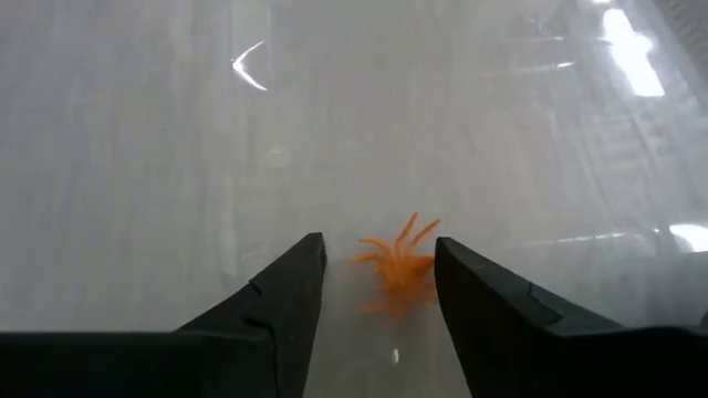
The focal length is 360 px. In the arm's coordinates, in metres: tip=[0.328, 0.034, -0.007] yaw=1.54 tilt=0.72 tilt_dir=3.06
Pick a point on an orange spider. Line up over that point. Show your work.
Orange spider: pixel (406, 287)
Going straight down, the gripper lands at: (385, 261)
Offset right in the image ≈ 0.006 m
Offset up in the image ≈ -0.009 m
Image right, in the arm's axes = (cos(yaw), sin(yaw)) = (cos(1.54), sin(1.54)) = (0.031, 1.000)
Image up, in the arm's axes = (-sin(yaw), cos(yaw)) = (-1.000, 0.031)
Move = offset right · image right + offset up · image up = 0.006 · (0.031, 1.000) + (-0.009) · (-1.000, 0.031) = (0.009, 0.006) m
Goal = tip + move = (0.328, 0.034) + (0.009, 0.006) = (0.337, 0.040) m
Distance to move = √(0.009² + 0.006²) = 0.011 m
Lined up before the move (within 0.02 m)? 0.011 < 0.02, so yes
